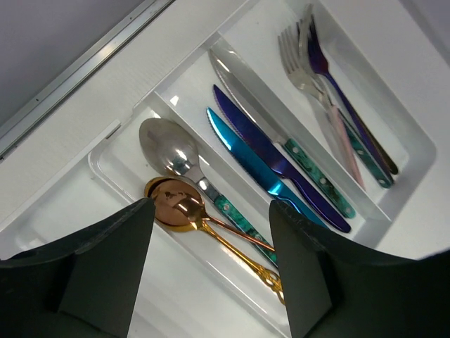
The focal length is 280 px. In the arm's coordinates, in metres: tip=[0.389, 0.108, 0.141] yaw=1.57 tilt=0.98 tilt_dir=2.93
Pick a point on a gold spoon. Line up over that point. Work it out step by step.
Gold spoon: at (178, 203)
Going straight down, the gripper lands at: (184, 199)
Offset right in the picture ≈ -0.005 m
Offset up in the picture ≈ -0.004 m
Picture right, in the arm's axes = (cos(yaw), sin(yaw)) = (cos(1.57), sin(1.57)) = (0.001, 1.000)
Picture up, in the arm's axes = (-sin(yaw), cos(yaw)) = (-1.000, 0.001)
Move = offset right × picture right + offset up × picture up = -0.005 × (0.001, 1.000) + (-0.004) × (-1.000, 0.001) = (0.004, -0.005) m
Target = tip + move = (0.389, 0.108) + (0.004, -0.005) = (0.393, 0.103) m
Length of the move = √(0.004² + (-0.005)²) = 0.006 m
Lined up before moving (within 0.02 m)? 0.006 < 0.02, so yes
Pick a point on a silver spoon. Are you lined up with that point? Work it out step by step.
Silver spoon: at (167, 146)
Going straight down, the gripper lands at: (184, 199)
Offset right in the picture ≈ -0.014 m
Offset up in the picture ≈ 0.047 m
Picture right, in the arm's axes = (cos(yaw), sin(yaw)) = (cos(1.57), sin(1.57)) = (0.001, 1.000)
Picture up, in the arm's axes = (-sin(yaw), cos(yaw)) = (-1.000, 0.001)
Move = offset right × picture right + offset up × picture up = -0.014 × (0.001, 1.000) + 0.047 × (-1.000, 0.001) = (-0.047, -0.014) m
Target = tip + move = (0.389, 0.108) + (-0.047, -0.014) = (0.342, 0.094) m
Length of the move = √((-0.047)² + (-0.014)²) = 0.049 m
Lined up (within 0.02 m)? 0.049 ≥ 0.02, so no
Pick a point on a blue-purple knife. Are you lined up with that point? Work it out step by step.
Blue-purple knife: at (260, 144)
Going straight down, the gripper lands at: (184, 199)
Offset right in the picture ≈ 0.078 m
Offset up in the picture ≈ 0.054 m
Picture right, in the arm's axes = (cos(yaw), sin(yaw)) = (cos(1.57), sin(1.57)) = (0.001, 1.000)
Picture up, in the arm's axes = (-sin(yaw), cos(yaw)) = (-1.000, 0.001)
Move = offset right × picture right + offset up × picture up = 0.078 × (0.001, 1.000) + 0.054 × (-1.000, 0.001) = (-0.054, 0.078) m
Target = tip + move = (0.389, 0.108) + (-0.054, 0.078) = (0.335, 0.186) m
Length of the move = √((-0.054)² + 0.078²) = 0.095 m
Lined up (within 0.02 m)? 0.095 ≥ 0.02, so no
